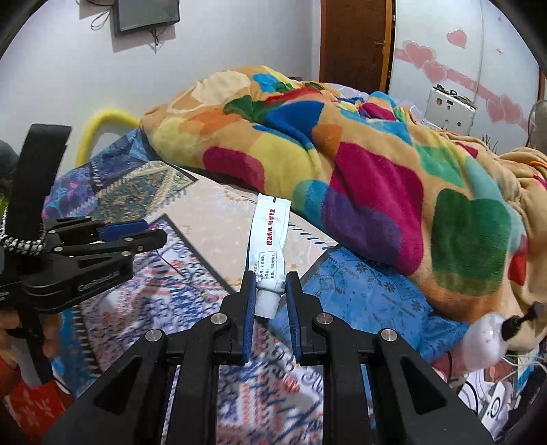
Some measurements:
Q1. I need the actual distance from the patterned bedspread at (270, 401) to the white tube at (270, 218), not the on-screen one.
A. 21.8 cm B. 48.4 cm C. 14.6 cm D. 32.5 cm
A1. C

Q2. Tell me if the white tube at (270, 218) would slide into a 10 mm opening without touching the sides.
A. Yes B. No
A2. B

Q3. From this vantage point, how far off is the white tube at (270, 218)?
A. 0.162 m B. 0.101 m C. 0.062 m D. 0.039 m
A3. A

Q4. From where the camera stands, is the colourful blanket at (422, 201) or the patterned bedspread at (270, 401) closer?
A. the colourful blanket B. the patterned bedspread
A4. B

